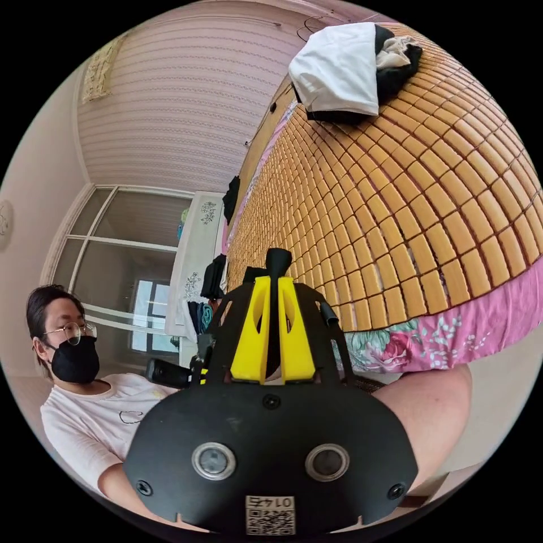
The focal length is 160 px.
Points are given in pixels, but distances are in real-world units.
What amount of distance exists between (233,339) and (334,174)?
0.301 metres

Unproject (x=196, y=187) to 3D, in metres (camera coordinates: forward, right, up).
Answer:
(1.792, -1.014, 1.192)

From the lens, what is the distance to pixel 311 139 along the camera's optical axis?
1.026ft

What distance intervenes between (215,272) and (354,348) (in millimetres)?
1021

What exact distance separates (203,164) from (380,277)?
2.122 m

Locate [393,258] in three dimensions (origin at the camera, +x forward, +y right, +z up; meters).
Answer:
(0.144, 0.133, 0.020)

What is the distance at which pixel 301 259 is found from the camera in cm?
31.4

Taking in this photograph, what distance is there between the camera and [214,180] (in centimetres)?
174.4

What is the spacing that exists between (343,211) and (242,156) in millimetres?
1840

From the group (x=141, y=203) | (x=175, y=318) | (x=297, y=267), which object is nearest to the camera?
(x=297, y=267)

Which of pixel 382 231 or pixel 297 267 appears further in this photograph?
pixel 297 267

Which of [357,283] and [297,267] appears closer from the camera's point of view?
[357,283]

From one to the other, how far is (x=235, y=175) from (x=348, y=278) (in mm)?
2033

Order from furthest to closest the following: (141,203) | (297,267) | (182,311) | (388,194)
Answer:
(141,203) → (182,311) → (297,267) → (388,194)

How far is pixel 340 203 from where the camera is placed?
22.2 cm

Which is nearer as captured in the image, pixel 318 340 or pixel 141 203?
pixel 318 340

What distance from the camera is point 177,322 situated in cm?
130.2

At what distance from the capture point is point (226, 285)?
3.648 feet

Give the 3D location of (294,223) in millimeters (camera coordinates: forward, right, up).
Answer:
(350, 52, 121)

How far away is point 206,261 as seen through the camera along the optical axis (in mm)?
1577

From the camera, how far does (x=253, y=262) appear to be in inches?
24.82

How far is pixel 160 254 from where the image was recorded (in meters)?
1.569

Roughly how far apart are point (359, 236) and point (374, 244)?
0.027 m
